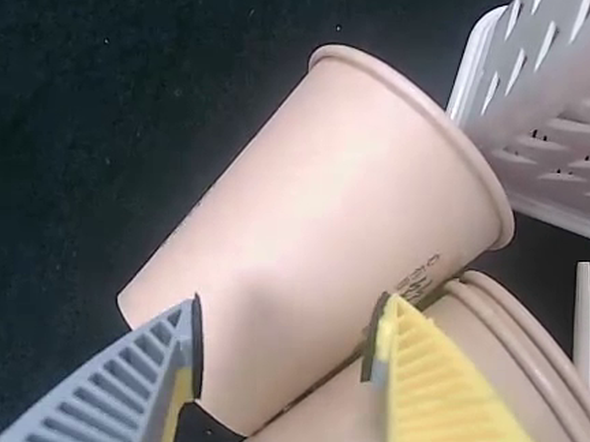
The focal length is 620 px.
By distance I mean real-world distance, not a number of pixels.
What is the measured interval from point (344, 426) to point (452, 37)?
0.490 feet

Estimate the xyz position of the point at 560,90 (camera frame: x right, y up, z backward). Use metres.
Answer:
(0.063, 0.031, -0.153)

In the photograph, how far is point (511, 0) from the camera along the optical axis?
0.234 metres

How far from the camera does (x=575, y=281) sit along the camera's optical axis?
0.219 m

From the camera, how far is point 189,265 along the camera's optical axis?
15.6 cm

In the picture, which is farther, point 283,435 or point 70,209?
point 70,209

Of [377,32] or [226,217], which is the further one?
[377,32]

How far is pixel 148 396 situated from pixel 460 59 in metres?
0.177

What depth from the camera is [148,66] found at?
0.213 metres

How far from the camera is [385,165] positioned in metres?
0.148

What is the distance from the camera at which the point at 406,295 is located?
15.7 centimetres

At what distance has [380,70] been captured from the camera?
0.151m

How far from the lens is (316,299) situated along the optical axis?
150 mm

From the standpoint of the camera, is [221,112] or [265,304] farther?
[221,112]

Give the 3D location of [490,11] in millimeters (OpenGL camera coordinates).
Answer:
(70, 75, -228)

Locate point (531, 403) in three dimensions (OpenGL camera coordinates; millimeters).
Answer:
(49, -37, -130)

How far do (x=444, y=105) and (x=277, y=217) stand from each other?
101 mm

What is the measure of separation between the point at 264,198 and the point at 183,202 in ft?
0.198

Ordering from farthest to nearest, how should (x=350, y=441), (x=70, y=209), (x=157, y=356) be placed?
(x=70, y=209) → (x=350, y=441) → (x=157, y=356)

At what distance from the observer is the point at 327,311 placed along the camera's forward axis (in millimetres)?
151

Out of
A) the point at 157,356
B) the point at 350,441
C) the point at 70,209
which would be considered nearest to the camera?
the point at 157,356

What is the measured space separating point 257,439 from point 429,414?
7.0 centimetres

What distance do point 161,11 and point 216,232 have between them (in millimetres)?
101
